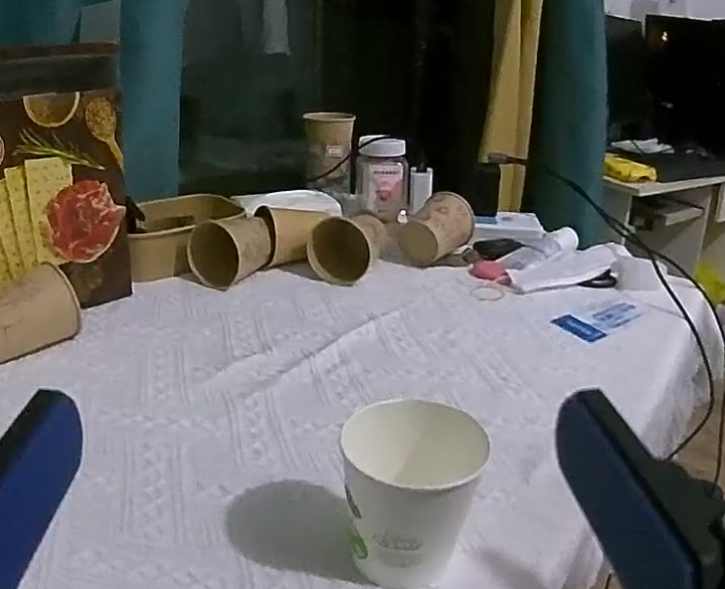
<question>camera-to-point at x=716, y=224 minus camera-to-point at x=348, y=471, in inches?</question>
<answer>56.0</answer>
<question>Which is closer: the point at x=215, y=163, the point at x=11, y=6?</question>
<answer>point at x=11, y=6</answer>
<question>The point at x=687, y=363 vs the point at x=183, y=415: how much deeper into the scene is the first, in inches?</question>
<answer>5.4</answer>
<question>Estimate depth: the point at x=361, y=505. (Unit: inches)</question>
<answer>11.0</answer>
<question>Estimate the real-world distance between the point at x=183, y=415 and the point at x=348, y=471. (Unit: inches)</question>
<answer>7.7</answer>
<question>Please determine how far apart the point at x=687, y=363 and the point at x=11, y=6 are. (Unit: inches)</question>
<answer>31.7</answer>
